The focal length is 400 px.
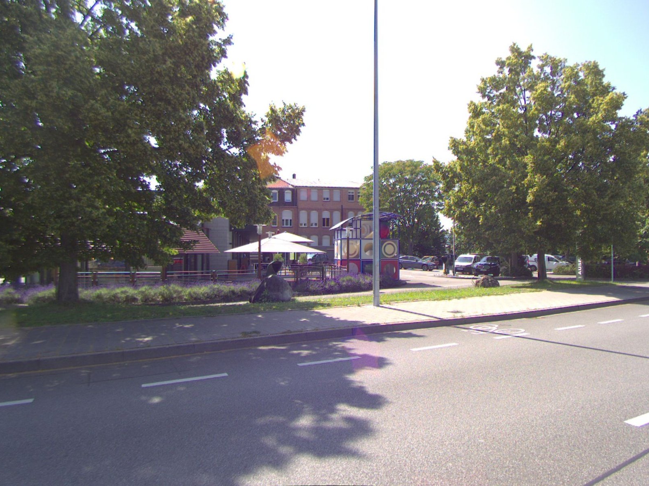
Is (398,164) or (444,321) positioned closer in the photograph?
(444,321)

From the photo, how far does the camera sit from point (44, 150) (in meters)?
7.31

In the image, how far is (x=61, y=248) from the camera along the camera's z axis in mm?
9652

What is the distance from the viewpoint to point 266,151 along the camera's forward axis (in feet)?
36.3

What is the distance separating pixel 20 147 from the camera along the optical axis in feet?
22.8

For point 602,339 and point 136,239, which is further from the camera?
point 136,239

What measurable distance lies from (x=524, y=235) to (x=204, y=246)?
1578 cm

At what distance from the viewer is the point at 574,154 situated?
1818 centimetres

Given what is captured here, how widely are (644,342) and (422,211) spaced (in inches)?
1916

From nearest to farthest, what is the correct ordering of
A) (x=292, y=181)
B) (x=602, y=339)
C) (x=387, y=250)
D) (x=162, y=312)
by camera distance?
1. (x=602, y=339)
2. (x=162, y=312)
3. (x=387, y=250)
4. (x=292, y=181)

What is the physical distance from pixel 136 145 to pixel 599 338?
904cm

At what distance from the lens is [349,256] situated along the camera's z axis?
2395 cm

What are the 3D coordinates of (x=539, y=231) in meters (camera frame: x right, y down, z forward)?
(10.16, -0.53, 18.71)

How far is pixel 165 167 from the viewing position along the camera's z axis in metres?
9.80

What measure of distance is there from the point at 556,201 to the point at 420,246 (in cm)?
4634

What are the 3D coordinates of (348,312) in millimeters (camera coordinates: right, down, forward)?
(540, 1509, 8952)

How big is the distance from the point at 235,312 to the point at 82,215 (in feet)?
11.4

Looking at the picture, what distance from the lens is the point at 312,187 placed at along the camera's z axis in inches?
2837

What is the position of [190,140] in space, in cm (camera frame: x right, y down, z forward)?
(-256, -189, 771)

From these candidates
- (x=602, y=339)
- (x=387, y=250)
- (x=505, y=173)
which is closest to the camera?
(x=602, y=339)

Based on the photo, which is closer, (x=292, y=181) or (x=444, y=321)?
(x=444, y=321)

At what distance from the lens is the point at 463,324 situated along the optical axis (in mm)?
8524

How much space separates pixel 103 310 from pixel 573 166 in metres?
19.0
